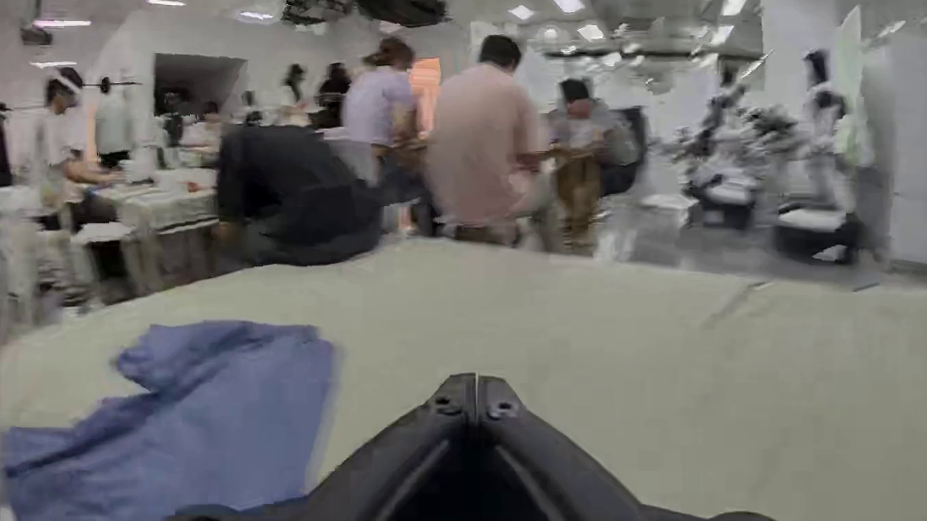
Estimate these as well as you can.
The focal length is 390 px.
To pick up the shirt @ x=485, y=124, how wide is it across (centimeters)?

39.0 cm

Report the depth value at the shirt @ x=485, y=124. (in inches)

57.3 in

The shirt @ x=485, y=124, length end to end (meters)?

0.623 m

